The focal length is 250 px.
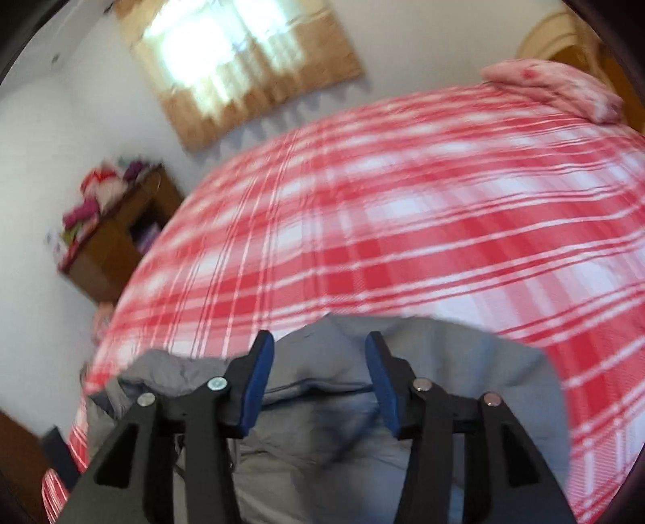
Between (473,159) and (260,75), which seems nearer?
(473,159)

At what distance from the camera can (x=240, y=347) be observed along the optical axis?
0.238 metres

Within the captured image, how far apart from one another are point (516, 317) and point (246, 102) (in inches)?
74.23

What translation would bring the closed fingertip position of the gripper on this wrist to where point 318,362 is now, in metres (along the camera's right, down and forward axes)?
(0.002, 0.021, 0.031)

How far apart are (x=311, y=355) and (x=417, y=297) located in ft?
0.332

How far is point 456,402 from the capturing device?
0.067 metres

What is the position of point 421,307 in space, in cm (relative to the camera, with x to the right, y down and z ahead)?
(8.8, 2.6, 19.0)

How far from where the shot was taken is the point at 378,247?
25.4 cm

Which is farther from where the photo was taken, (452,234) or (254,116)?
(254,116)

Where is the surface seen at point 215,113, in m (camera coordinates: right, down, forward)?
(-0.730, -1.205, 1.439)

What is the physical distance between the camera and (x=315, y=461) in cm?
11.8

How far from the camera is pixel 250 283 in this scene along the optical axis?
301mm

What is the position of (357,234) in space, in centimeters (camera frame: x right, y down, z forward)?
(5.1, -4.8, 28.1)

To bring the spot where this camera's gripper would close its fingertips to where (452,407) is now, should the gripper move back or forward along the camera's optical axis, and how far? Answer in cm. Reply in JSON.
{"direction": "back", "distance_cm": 6.4}

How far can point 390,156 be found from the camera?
0.387m

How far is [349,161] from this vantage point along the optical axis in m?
0.434

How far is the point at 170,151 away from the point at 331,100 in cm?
139.1

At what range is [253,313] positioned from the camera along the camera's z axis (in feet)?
0.866

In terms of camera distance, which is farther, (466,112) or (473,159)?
(466,112)

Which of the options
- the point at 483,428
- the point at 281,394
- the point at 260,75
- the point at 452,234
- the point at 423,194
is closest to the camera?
the point at 483,428

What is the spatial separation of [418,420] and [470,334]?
9.9cm

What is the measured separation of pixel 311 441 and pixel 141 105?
7.948ft

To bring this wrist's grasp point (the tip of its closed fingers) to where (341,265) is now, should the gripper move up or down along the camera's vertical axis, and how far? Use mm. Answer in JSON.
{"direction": "up", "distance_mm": 48}

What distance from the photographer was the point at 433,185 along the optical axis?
286 mm

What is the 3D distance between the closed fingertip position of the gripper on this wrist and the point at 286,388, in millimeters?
46

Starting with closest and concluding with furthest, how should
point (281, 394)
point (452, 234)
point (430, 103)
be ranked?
point (281, 394), point (452, 234), point (430, 103)

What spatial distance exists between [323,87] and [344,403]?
183.8 centimetres
